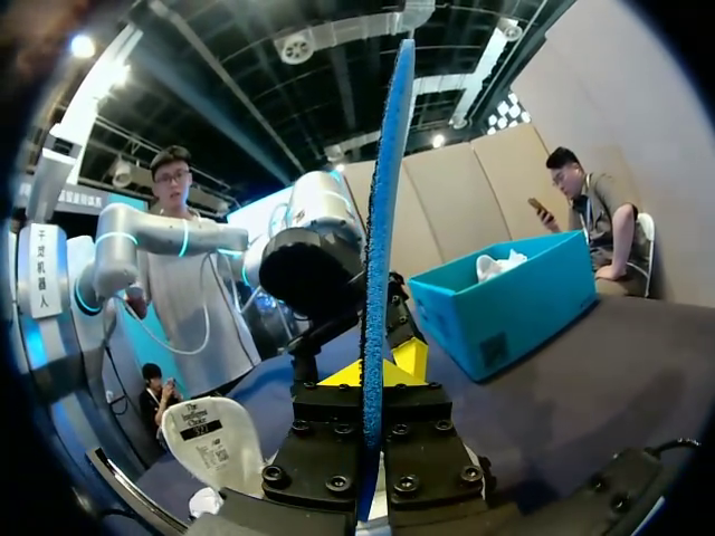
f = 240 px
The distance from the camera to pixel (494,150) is 2.031 meters.
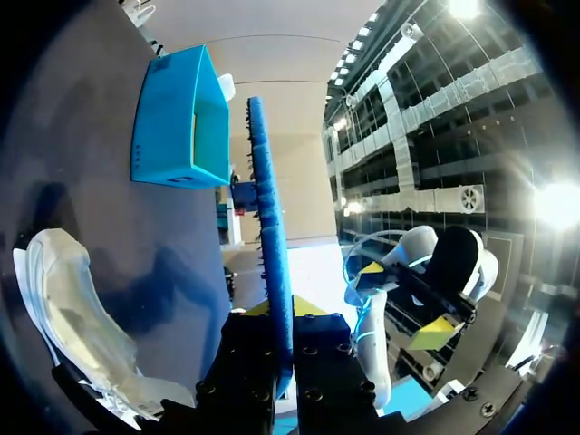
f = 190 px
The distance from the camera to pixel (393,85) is 3.767 meters.
